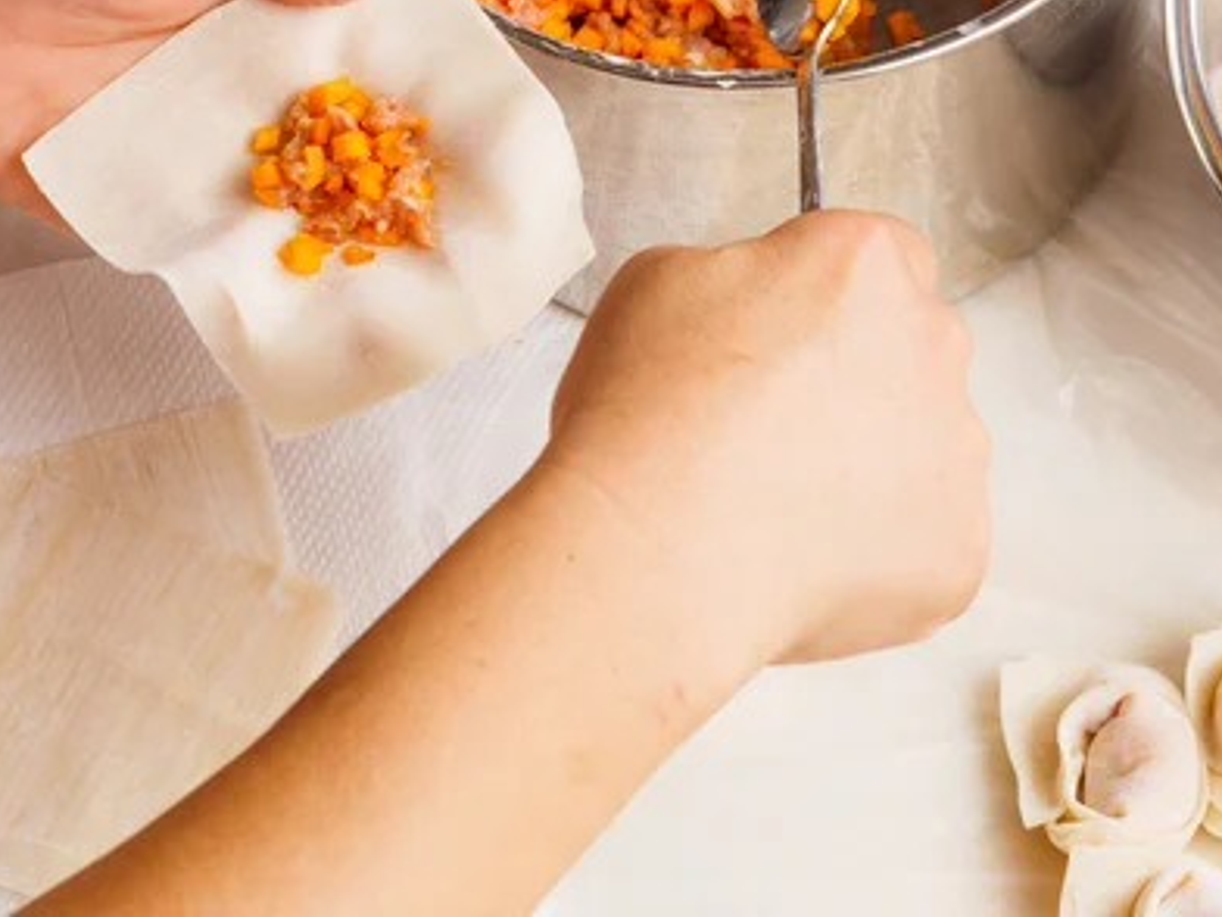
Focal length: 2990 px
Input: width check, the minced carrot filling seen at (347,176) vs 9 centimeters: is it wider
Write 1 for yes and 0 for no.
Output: 0
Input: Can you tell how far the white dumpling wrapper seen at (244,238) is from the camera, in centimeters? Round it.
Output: roughly 59 centimeters
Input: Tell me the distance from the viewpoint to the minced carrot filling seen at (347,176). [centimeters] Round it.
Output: roughly 59 centimeters
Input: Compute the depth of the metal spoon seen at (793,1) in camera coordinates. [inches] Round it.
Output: roughly 25 inches
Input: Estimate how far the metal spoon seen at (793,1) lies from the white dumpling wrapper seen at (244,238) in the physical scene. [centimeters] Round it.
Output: roughly 13 centimeters
